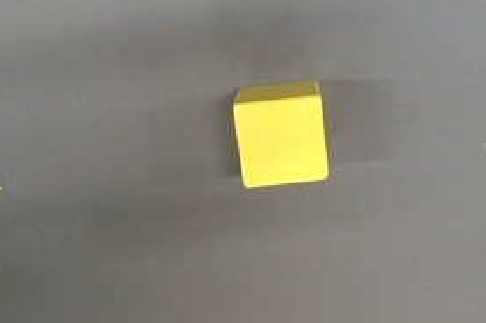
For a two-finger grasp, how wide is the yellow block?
It's about 2.0 inches across.
